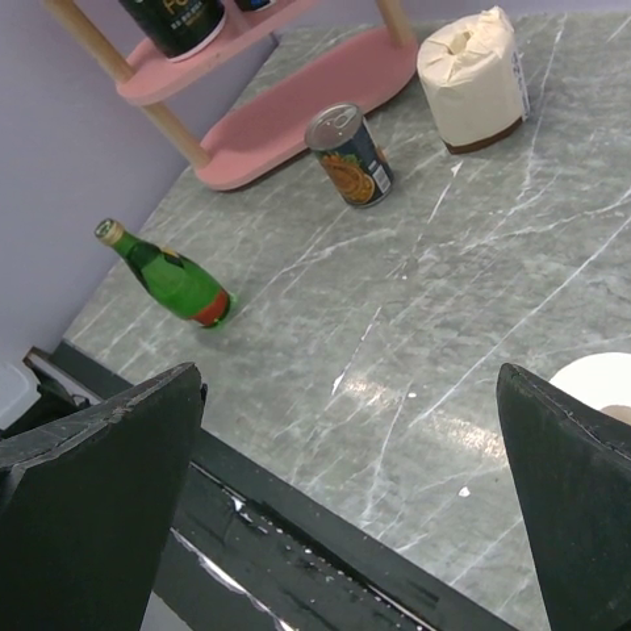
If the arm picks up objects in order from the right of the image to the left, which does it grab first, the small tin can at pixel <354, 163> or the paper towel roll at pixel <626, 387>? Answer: the paper towel roll
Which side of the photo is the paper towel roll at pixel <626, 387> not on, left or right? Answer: left
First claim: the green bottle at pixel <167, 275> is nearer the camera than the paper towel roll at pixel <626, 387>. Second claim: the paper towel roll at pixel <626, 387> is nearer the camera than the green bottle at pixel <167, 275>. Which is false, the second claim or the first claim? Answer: the first claim
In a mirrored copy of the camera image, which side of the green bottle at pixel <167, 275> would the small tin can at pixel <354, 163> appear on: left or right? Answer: left
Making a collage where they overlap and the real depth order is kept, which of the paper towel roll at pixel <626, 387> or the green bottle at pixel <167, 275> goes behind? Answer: the green bottle
